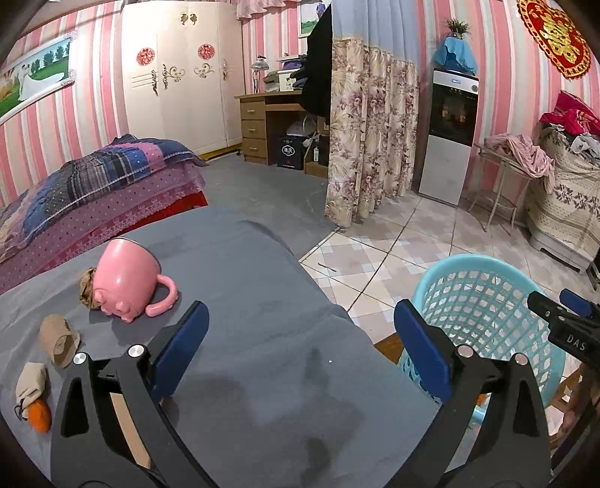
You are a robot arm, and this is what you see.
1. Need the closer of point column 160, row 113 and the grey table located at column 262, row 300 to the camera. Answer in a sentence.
Pretty sure it's the grey table located at column 262, row 300.
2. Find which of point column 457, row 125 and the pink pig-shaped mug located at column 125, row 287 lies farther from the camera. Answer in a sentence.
Point column 457, row 125 is the farther one.
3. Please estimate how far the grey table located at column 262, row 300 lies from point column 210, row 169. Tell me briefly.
Close to 2.33 m.
